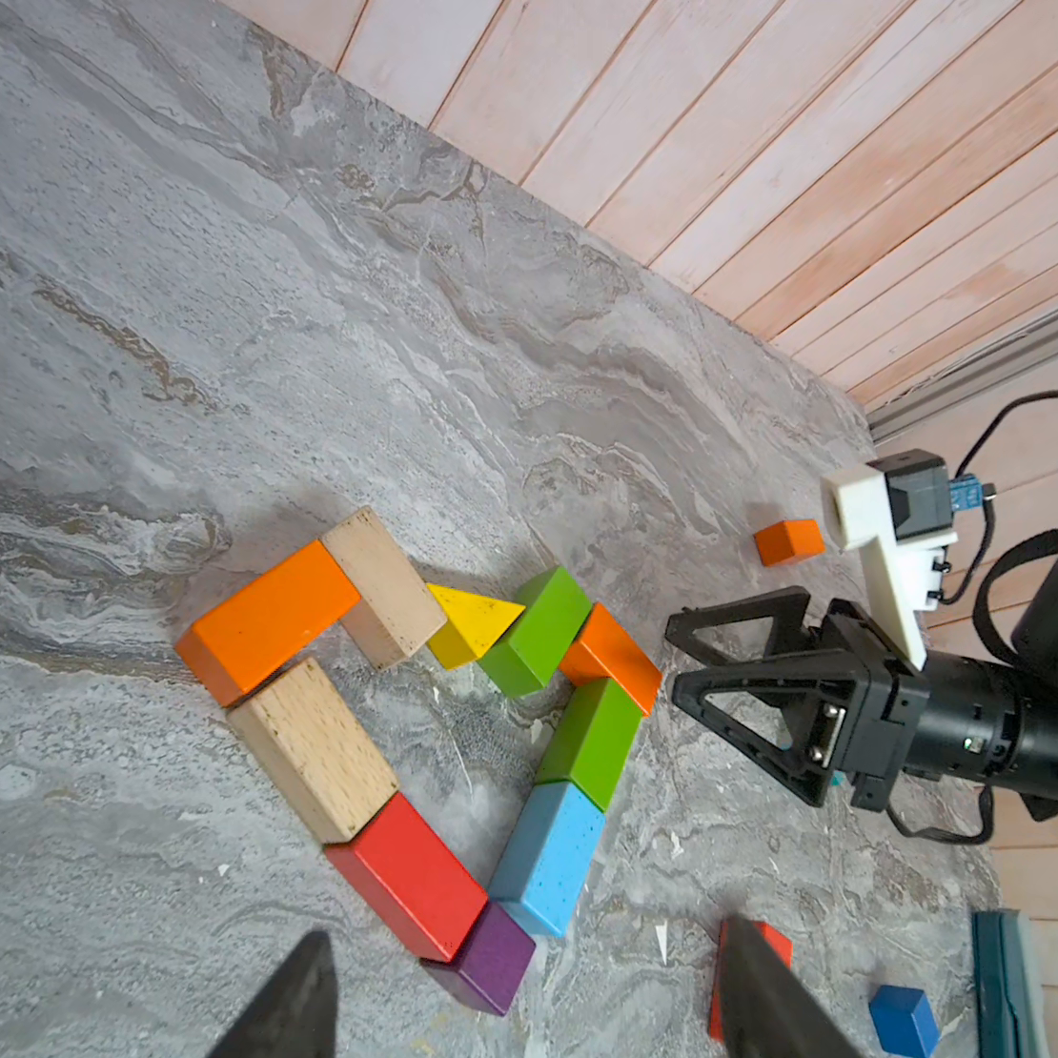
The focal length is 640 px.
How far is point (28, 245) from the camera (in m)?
0.246
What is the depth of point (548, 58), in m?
0.393
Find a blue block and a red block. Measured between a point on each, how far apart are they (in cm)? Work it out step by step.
Blue block: pixel (541, 871), depth ≈ 27.8 cm
Red block: pixel (396, 864), depth ≈ 24.1 cm
Gap in the image plane ≈ 5.9 cm
Depth gap = 27.8 - 24.1 = 3.7 cm
Total distance = √(gap in the image plane² + depth gap²) = √(5.9² + 3.7²) = 7.0 cm
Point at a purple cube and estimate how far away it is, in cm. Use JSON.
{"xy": [484, 974], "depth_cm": 25.0}
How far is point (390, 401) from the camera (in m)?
0.334
